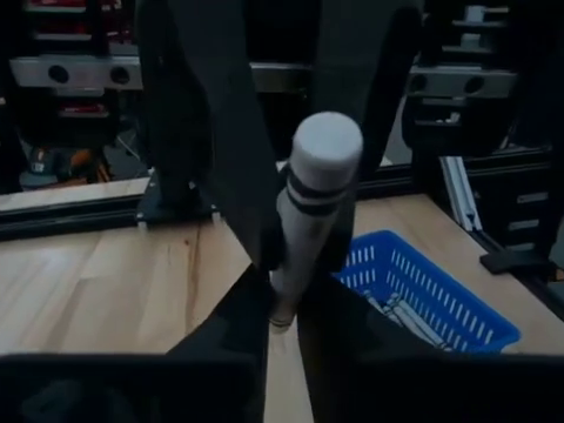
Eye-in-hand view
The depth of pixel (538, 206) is 588 millimeters.
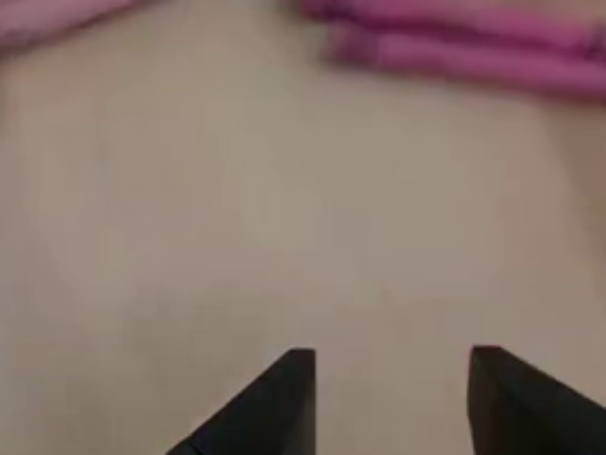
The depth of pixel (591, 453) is 70 millimeters.
